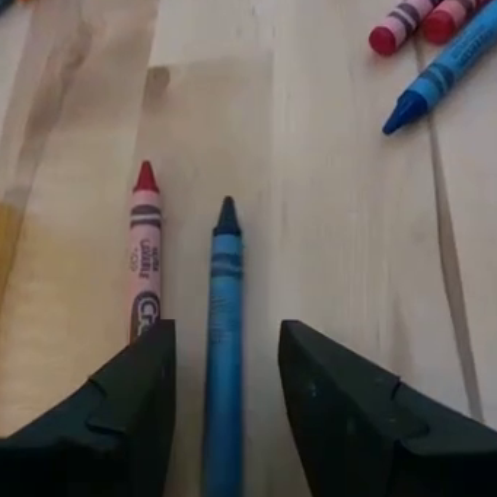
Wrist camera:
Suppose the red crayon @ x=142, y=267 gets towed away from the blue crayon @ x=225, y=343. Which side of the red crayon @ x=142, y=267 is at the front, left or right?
Left.
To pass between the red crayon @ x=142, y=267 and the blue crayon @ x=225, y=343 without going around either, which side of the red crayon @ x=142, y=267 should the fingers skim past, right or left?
Right.
